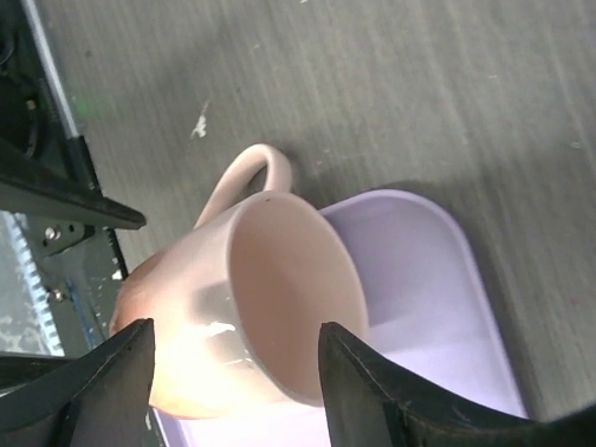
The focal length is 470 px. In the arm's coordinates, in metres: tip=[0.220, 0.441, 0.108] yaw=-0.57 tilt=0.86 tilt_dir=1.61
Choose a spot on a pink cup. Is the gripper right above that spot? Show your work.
Pink cup: pixel (260, 291)
Where the gripper would land: (239, 326)
Gap right in the picture ≈ -0.020 m (measured parallel to the ground, though from here the point appears right of the landing spot)
Gap up in the picture ≈ -0.001 m
Picture right, in the arm's axes = (cos(yaw), sin(yaw)) = (cos(-0.57), sin(-0.57)) = (0.842, -0.540)
Picture up, in the arm's axes = (-sin(yaw), cos(yaw)) = (0.540, 0.842)
Move = gap right × picture right + gap up × picture up = -0.020 × (0.842, -0.540) + (-0.001) × (0.540, 0.842) = (-0.017, 0.010) m
New position = tip + move = (0.220, 0.441) + (-0.017, 0.010) = (0.203, 0.451) m
Length of the move = √((-0.017)² + 0.010²) = 0.01972 m
Lined up (within 0.02 m)? 0.01972 < 0.02, so yes
